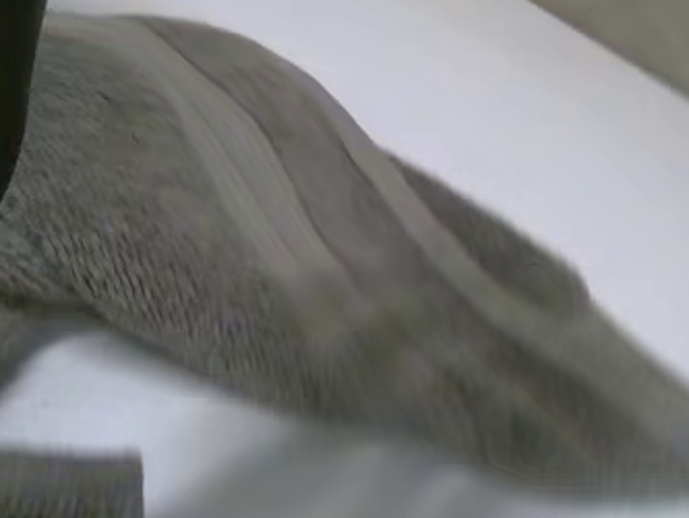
Operator: depth from camera for the spot at pixel [375, 25]
Measure in millimetres. Tell me briefly.
Robot: Depth: 551 millimetres.
Operator: From where the camera is, is the spot at pixel [623, 195] the more distant one compared to the spot at pixel [164, 338]? (Y/N)
Robot: Y.
Operator: From where this photo was taken, how far away is the spot at pixel [632, 152], in millimetres? Tell me briefly.
Robot: 548 millimetres, roughly.
